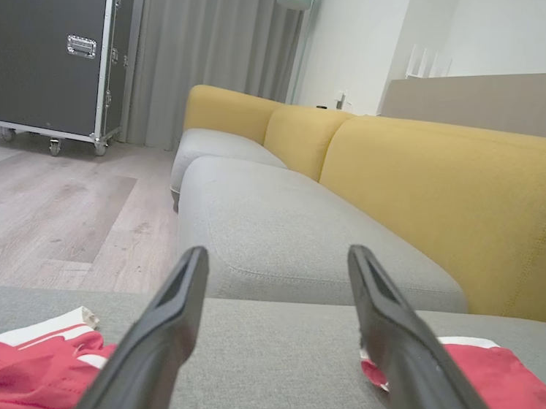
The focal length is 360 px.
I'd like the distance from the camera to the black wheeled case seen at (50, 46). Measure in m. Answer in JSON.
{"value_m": 2.119}

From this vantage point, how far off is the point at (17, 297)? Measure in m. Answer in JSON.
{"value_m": 0.333}

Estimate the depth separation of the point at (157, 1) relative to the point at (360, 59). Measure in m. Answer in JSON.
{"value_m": 0.959}

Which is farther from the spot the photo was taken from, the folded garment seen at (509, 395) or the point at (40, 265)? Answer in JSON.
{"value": "point at (40, 265)"}

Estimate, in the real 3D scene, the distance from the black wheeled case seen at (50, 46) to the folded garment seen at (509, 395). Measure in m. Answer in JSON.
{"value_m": 2.605}

